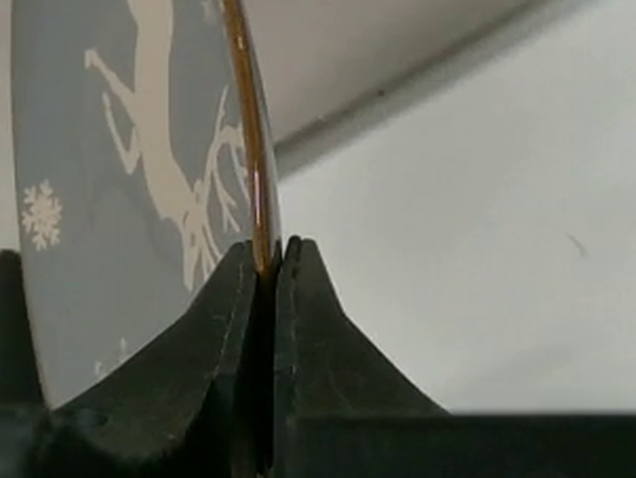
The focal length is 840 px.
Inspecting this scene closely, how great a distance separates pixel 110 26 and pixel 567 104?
334 mm

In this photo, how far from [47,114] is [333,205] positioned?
0.349m

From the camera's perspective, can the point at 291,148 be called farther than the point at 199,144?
Yes

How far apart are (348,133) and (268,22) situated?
10.2cm

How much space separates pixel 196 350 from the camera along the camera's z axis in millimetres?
95

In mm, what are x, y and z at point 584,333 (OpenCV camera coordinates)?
(130, 45, 414)

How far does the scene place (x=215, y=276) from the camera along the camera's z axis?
12.4 centimetres

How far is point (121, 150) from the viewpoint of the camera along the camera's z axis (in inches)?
8.37

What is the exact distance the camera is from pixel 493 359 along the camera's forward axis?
1.457 feet

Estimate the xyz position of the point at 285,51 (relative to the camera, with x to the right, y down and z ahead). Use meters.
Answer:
(-0.024, -0.137, 0.595)

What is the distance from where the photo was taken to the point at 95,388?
8.6 centimetres

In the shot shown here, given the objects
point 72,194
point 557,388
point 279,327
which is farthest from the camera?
point 557,388

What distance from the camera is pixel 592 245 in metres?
0.431

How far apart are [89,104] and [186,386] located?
15.7 cm

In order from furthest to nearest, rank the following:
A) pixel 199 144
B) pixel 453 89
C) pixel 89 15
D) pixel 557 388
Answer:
pixel 453 89 > pixel 557 388 > pixel 89 15 > pixel 199 144

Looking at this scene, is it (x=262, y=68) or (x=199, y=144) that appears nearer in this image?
(x=199, y=144)

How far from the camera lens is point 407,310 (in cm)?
50.1

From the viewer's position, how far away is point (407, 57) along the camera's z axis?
1.975 feet

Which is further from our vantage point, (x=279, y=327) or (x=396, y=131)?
(x=396, y=131)

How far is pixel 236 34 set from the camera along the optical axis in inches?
5.84

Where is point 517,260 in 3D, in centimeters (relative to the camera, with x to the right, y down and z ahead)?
(10.8, 1.1, 45.9)

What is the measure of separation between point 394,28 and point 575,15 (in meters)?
0.131

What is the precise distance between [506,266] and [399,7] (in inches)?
8.04
